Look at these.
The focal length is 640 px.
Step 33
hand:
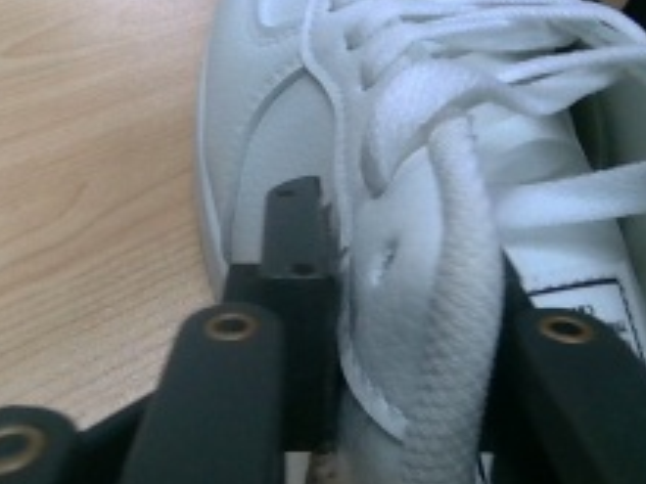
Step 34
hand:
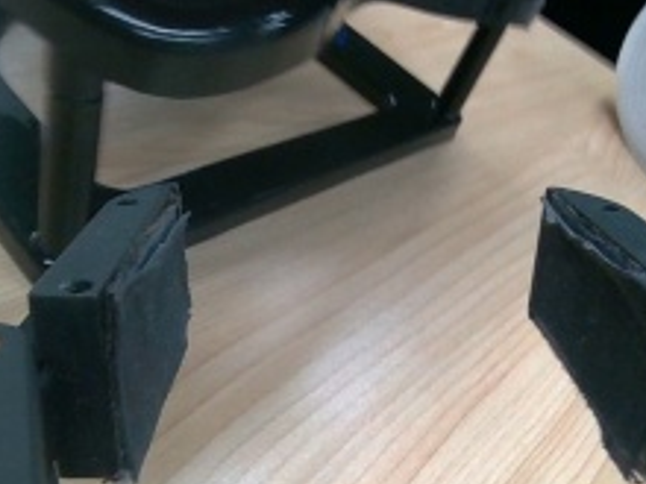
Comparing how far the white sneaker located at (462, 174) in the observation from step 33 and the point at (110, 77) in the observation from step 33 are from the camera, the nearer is the white sneaker located at (462, 174) in the observation from step 33.
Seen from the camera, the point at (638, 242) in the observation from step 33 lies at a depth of 0.103 metres.
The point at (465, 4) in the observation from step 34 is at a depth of 0.272 metres.
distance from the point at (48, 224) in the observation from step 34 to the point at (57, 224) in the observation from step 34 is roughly 0.003 metres
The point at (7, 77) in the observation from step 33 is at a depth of 0.203 metres.
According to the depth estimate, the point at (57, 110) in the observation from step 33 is 0.198 metres from the camera.
